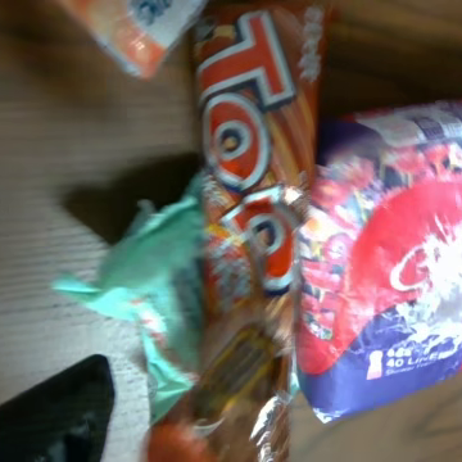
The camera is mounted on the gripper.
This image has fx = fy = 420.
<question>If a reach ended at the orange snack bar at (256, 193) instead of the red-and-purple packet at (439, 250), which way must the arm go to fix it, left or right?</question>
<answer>Right</answer>
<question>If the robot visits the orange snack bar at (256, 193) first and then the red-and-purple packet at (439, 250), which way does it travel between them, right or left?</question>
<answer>Right</answer>
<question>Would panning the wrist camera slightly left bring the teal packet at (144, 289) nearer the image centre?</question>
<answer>Yes</answer>
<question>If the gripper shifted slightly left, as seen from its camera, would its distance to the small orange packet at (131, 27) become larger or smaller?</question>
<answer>Smaller</answer>
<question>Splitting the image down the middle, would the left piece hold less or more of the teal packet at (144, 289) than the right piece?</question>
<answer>More</answer>
